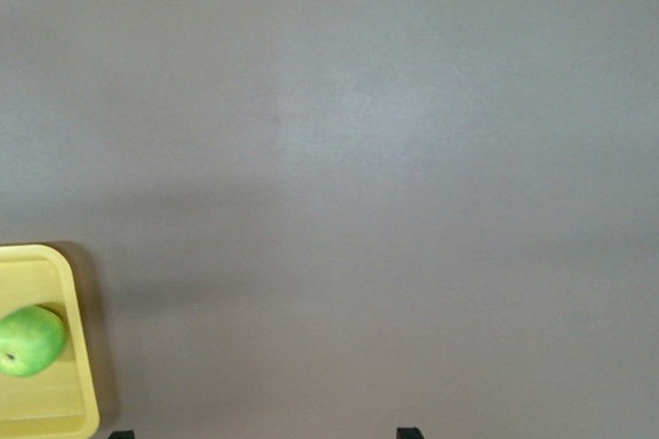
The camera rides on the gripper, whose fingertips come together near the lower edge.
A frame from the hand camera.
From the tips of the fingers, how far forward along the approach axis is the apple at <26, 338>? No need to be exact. 330mm
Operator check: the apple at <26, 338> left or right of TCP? left
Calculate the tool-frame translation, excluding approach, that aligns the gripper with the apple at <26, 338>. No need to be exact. 290mm left, then 49mm down
